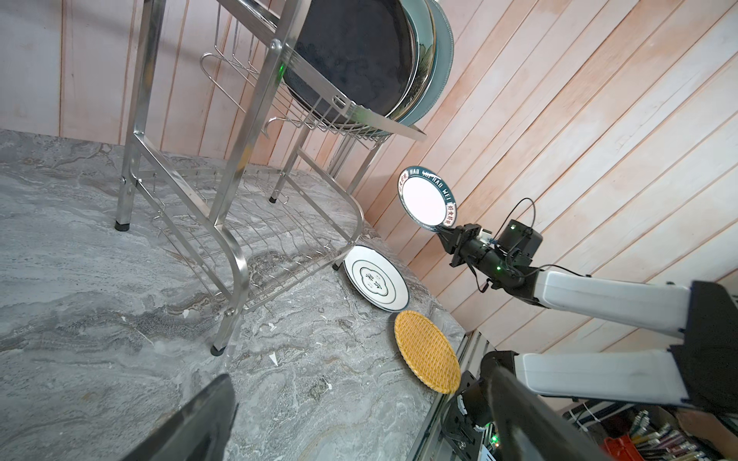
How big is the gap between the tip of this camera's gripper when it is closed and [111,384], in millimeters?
314

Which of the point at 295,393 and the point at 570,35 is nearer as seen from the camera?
the point at 295,393

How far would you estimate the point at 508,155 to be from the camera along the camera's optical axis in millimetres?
728

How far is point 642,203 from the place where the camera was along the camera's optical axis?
0.596 m

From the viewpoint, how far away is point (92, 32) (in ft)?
1.318

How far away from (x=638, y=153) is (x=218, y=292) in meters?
0.915

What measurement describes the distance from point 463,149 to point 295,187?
520 mm

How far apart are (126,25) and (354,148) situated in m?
0.666

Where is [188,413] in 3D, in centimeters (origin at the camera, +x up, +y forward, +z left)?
(-4.7, 7.4, 5.0)

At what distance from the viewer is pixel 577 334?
0.680 metres

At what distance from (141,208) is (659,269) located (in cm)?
106.2

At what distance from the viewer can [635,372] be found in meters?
0.321

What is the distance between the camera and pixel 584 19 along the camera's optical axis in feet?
2.035

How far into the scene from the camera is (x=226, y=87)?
0.587 metres

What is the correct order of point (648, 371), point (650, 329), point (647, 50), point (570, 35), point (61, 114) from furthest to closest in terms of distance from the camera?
1. point (570, 35)
2. point (647, 50)
3. point (61, 114)
4. point (650, 329)
5. point (648, 371)

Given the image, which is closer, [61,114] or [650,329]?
[650,329]

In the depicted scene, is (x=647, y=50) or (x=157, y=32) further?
(x=647, y=50)

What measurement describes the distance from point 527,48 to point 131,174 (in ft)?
2.975

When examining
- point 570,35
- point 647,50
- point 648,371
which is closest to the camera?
point 648,371

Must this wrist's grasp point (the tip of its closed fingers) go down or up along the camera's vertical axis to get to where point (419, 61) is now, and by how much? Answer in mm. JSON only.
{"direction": "up", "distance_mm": 269}

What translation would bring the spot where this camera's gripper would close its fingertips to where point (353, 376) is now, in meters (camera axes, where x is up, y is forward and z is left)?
(-0.165, 0.336, 0.013)

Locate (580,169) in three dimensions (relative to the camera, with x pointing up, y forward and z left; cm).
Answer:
(16.2, 64.9, -55.1)

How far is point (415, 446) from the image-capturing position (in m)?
0.406

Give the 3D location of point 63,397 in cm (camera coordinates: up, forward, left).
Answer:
(-13.7, 23.6, 27.4)

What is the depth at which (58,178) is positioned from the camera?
0.378m

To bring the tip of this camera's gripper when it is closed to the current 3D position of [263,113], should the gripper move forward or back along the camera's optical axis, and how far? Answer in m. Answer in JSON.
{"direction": "forward", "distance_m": 0.126}

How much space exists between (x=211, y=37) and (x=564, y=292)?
777 millimetres
